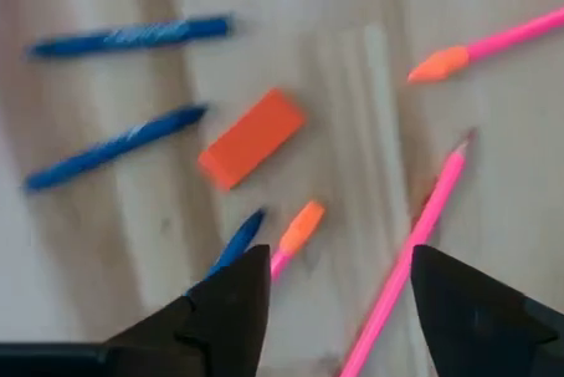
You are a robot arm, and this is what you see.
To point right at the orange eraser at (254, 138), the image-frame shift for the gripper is up.
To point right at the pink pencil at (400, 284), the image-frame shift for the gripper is down.
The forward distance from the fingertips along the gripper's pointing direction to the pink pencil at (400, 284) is 3.0 inches.
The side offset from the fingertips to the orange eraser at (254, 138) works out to 1.5 inches left.
